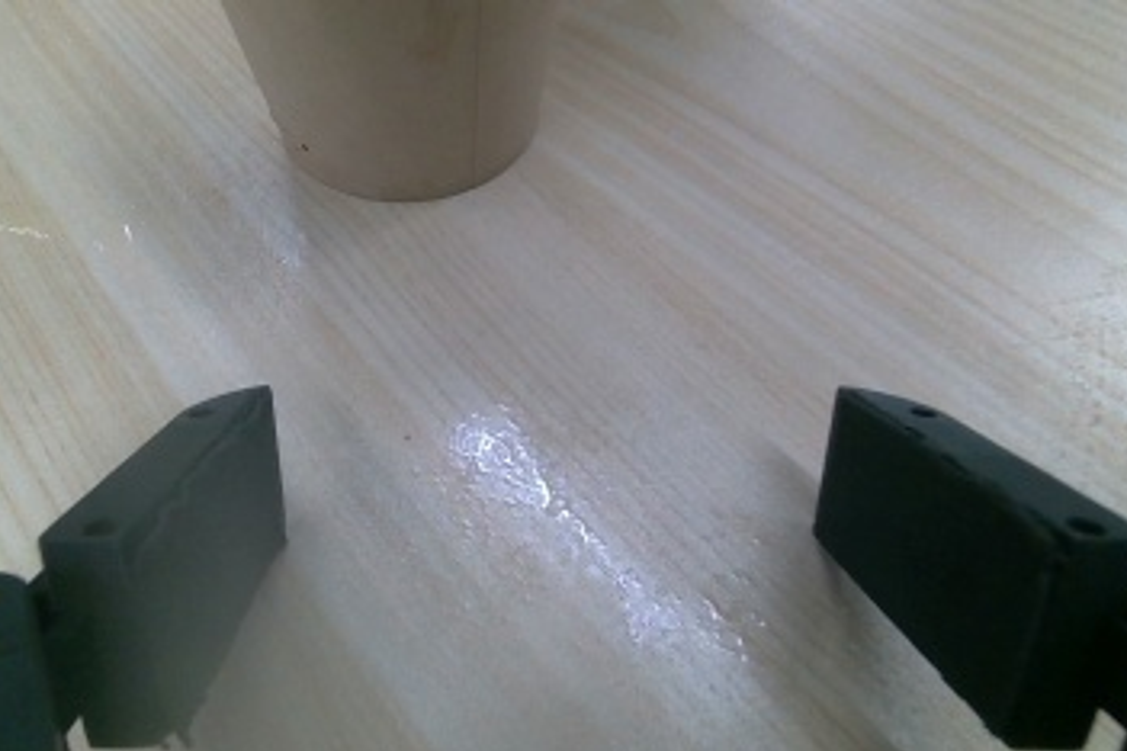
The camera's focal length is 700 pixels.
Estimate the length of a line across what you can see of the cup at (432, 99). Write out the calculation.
True size ≈ 4.8 cm
Edge pixels: (268, 99), (537, 99)
Size in the image = 537 - 268 = 269 px
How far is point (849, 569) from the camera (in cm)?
9.7
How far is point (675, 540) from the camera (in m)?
0.10
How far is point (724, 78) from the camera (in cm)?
15.3
